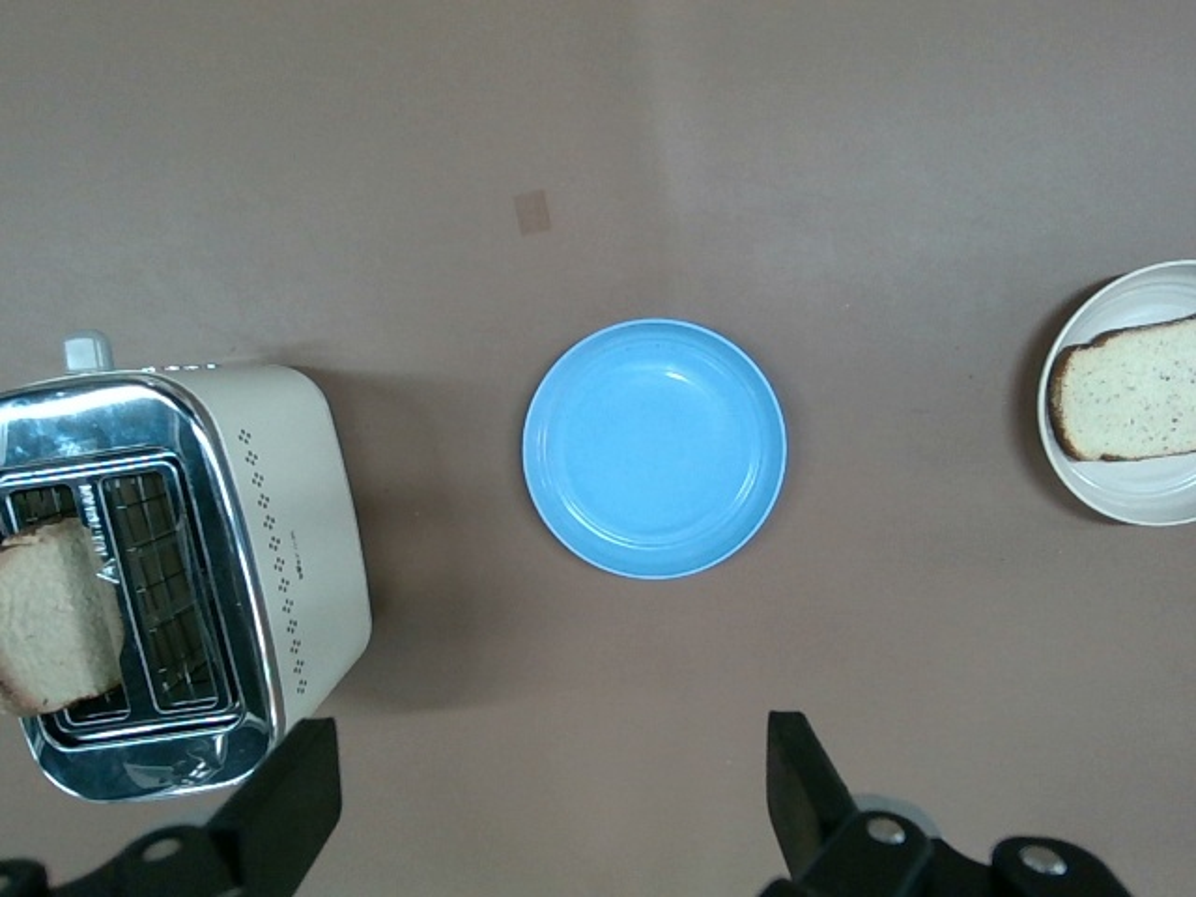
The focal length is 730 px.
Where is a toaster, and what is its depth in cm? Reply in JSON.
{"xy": [200, 471], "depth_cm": 39.1}
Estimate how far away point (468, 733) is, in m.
0.607
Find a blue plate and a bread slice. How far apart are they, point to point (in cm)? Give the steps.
Blue plate: pixel (654, 430), depth ≈ 55.8 cm
Bread slice: pixel (60, 615), depth ≈ 39.2 cm
Gap in the image plane ≈ 35.3 cm
Depth gap = 55.8 − 39.2 = 16.6 cm
Total distance = √(gap in the image plane² + depth gap²) = √(35.3² + 16.6²) = 39.0 cm
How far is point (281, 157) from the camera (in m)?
0.539
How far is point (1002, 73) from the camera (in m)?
0.524
